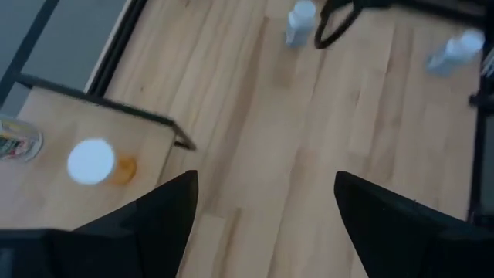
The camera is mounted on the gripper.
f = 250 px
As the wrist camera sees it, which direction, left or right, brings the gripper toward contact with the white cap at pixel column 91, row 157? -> Left
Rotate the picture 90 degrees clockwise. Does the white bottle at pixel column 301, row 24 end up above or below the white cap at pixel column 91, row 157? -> Below
